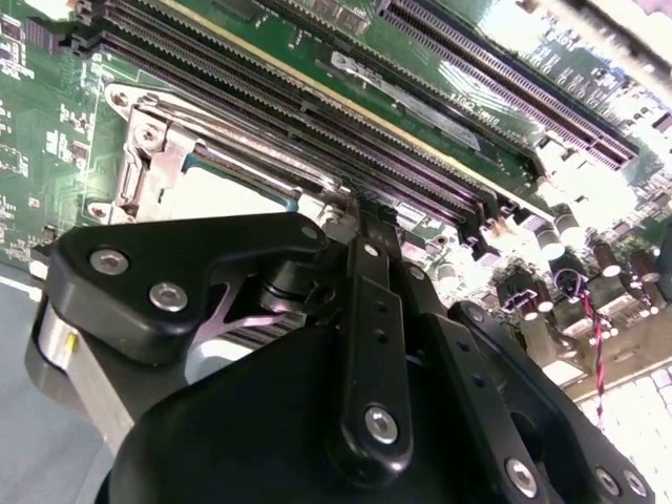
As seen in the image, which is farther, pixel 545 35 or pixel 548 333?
pixel 548 333

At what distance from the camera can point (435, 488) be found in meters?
0.06

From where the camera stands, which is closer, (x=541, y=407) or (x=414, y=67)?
(x=541, y=407)

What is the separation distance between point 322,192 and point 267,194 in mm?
20

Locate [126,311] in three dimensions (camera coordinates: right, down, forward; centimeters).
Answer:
(-3.3, 1.0, 6.7)

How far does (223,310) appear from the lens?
9.6 centimetres

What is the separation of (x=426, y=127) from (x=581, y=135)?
4.9cm

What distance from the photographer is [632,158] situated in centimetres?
12.4

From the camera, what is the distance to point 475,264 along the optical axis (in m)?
0.17

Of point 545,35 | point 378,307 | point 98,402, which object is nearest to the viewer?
point 98,402

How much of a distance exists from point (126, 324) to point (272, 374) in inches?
0.99

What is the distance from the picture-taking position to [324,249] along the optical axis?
114 millimetres

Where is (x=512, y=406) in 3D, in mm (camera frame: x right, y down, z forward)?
(42, 37, 97)

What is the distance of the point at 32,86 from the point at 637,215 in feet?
0.70

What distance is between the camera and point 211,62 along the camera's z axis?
0.12 metres

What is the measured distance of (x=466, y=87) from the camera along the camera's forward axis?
12.3cm

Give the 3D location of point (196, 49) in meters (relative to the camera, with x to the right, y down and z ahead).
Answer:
(-0.039, -0.057, 0.119)

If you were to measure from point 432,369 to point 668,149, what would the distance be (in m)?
0.11

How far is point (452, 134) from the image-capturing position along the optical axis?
0.11 m

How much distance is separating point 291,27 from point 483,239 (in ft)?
0.30

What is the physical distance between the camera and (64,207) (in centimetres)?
17.0

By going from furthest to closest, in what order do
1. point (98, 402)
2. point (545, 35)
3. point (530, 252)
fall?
point (530, 252) > point (545, 35) > point (98, 402)

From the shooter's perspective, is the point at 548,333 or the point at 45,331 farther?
the point at 548,333
